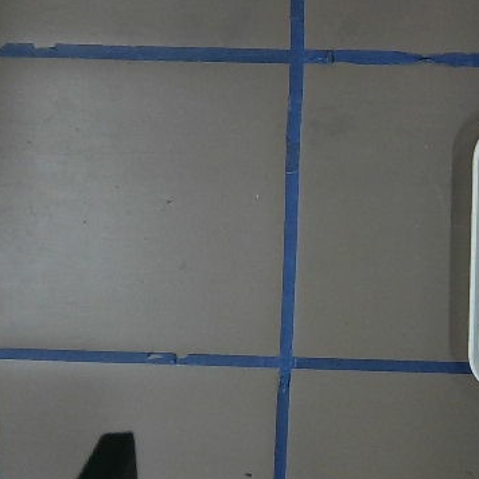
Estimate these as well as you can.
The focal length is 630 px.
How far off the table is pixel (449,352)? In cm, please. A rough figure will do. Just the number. 0
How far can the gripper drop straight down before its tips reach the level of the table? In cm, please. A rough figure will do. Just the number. 32
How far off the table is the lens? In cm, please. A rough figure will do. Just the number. 47
